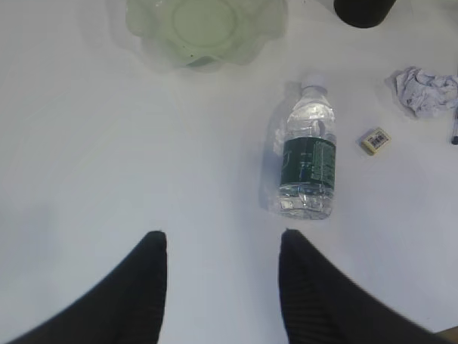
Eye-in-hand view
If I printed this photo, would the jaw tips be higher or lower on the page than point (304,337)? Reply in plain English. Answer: In the photo, the jaw tips appear higher than point (304,337).
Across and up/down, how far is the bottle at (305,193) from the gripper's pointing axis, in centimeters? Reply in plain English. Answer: In the gripper frame, pointing the fingers straight at the bottle at (305,193) calls for a shift of 9.2 centimeters right and 10.6 centimeters down.
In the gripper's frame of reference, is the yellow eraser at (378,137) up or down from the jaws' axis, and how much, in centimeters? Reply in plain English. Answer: The gripper's vertical error to the yellow eraser at (378,137), expressed in its own frame, is 7.1 centimeters down.
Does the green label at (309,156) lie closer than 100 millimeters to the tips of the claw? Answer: no
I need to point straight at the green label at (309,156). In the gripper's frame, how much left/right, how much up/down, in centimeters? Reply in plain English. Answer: The in-plane displacement from the gripper axis to the green label at (309,156) amounts to 9.8 centimeters right and 7.1 centimeters down.
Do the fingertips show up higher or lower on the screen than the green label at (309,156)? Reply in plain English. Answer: In the image, the fingertips appear lower than the green label at (309,156).
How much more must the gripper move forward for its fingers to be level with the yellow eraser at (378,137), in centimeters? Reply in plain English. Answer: The fingertips would draw even with the yellow eraser at (378,137) after a forward move of 34.8 centimeters.
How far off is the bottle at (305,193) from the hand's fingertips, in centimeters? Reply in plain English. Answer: Measured from the fingertips, the bottle at (305,193) is 29.5 centimeters away.
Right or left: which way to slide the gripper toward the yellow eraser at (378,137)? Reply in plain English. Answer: To line up with the yellow eraser at (378,137), the gripper must shift right.
